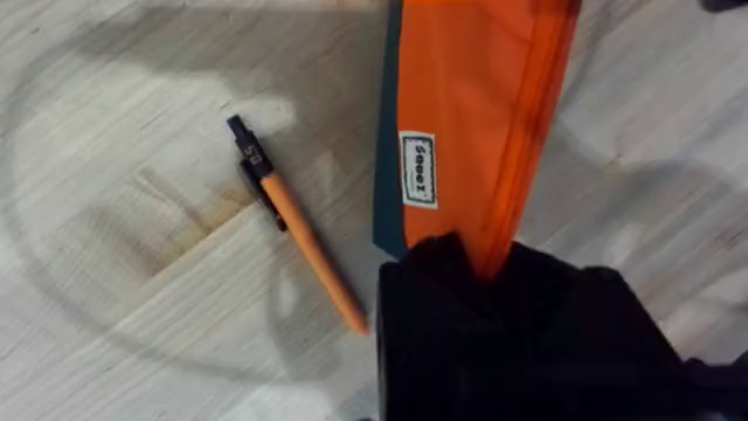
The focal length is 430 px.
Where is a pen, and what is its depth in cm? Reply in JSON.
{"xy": [263, 179], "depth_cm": 21.9}
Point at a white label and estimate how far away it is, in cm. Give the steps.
Position in the image: (416, 142)
Endpoints: (417, 132), (419, 205)
Size in the image = sqrt((419 - 417)^2 + (205 - 132)^2) = 73 px
Real size: about 3.3 cm
Distance = focal length * real size / size in the image = 430 * 3.3 / 73 = 19.4 cm
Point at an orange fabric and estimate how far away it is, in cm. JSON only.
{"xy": [484, 47], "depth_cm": 16.4}
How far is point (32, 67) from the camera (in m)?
0.190
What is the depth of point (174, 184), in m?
0.217
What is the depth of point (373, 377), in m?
0.274
